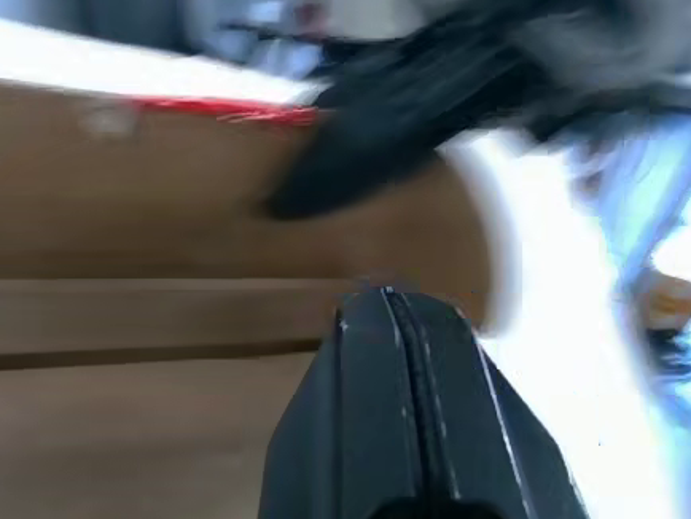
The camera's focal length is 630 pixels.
what is distance between the spot at pixel [580, 110] and the spot at pixel [437, 75]
Answer in m. Just the number.
=> 0.039
From where the camera stands, is the spot at pixel [634, 401] or the spot at pixel [655, 54] closer?
=> spot at pixel [655, 54]
I need to know: is the spot at pixel [513, 50] over 0.081 metres from the camera?
=> Yes.
If I'm looking through this camera, how far away is the spot at pixel [437, 75]? Answer in m. Just the number.
=> 0.169
From the camera, how far is the spot at pixel [403, 395]? Answer in m. Just the number.
=> 0.066
Which one is closer up, the spot at pixel [580, 110] or the spot at pixel [472, 355]?
=> spot at pixel [472, 355]
Determine the distance from the spot at pixel [655, 54] to the spot at pixel [634, 401]. Answer in m. Just the number.
=> 0.252
